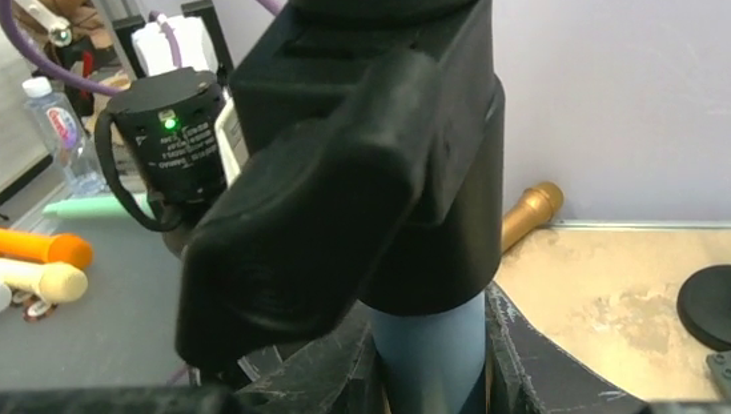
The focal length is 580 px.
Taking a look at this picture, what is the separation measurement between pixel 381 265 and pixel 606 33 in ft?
1.938

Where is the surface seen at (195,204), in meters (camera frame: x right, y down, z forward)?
(-0.088, -0.001, 0.317)

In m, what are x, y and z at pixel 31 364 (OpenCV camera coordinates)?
(-0.362, 0.173, 0.679)

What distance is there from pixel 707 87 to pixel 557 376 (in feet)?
2.067

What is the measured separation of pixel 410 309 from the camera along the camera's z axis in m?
0.098

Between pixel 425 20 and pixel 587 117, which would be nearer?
pixel 425 20

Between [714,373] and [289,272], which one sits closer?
[289,272]

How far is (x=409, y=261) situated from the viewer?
0.092m

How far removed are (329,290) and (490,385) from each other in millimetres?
54

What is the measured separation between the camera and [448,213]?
3.47 inches

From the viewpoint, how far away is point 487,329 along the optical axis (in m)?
0.115

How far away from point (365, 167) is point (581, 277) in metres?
0.601

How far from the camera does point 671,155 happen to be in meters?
0.644

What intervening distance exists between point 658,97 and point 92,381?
682mm

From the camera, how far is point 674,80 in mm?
595

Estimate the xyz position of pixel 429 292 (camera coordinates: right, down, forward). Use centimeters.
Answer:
(1.1, 1.4, 9.6)

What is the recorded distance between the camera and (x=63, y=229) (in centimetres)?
87.4

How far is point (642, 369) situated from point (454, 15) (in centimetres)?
52.0

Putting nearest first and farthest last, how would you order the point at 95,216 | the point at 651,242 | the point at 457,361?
the point at 457,361 → the point at 651,242 → the point at 95,216

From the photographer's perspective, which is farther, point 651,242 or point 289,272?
point 651,242

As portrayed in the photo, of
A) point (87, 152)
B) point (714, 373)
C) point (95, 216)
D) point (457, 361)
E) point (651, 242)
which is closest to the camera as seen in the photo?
point (457, 361)

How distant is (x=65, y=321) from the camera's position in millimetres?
725

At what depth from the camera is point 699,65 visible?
57.8 centimetres
